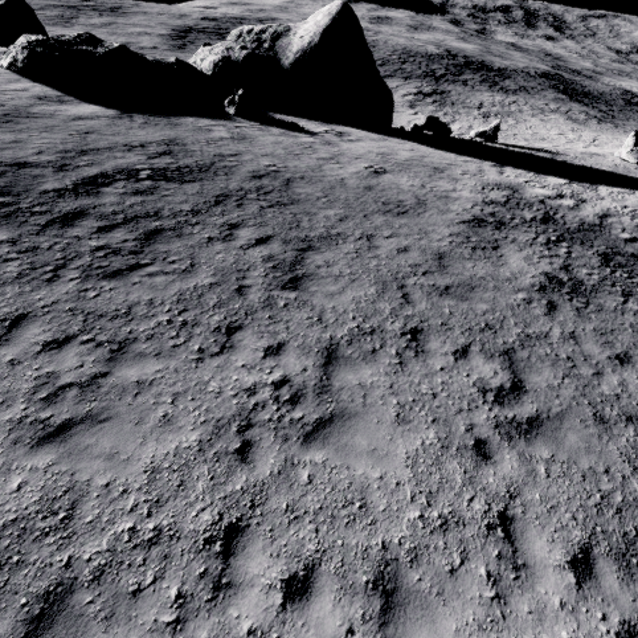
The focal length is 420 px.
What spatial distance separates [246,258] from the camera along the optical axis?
424 inches

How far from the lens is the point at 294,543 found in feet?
19.6

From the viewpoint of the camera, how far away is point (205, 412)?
723 cm

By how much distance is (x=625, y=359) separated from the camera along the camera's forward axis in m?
10.6

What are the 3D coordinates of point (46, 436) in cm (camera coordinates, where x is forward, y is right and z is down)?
(634, -420, 179)

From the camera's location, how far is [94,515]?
5685 mm

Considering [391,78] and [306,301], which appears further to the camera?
[391,78]

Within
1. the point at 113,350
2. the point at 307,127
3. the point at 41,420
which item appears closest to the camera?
the point at 41,420

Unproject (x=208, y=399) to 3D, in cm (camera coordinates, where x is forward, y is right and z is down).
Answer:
(744, -197, 139)

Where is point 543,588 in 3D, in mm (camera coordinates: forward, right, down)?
(6264, 3000, 3614)

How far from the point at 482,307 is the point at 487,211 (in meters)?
6.53

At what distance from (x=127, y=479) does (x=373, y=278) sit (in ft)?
24.3

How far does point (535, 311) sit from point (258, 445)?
8.18 metres

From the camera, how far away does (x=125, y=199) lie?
1176 cm

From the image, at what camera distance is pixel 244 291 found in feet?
32.1

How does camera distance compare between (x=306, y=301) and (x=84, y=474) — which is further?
(x=306, y=301)

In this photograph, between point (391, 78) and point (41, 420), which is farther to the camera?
point (391, 78)

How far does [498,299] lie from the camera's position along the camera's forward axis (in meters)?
11.5

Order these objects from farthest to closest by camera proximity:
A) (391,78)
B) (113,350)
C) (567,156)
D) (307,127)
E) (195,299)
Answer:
(391,78) → (567,156) → (307,127) → (195,299) → (113,350)

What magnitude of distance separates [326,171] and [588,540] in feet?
44.0

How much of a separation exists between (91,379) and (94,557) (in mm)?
2962

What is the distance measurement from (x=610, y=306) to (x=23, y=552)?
14.0m

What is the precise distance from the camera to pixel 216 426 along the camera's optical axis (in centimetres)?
707
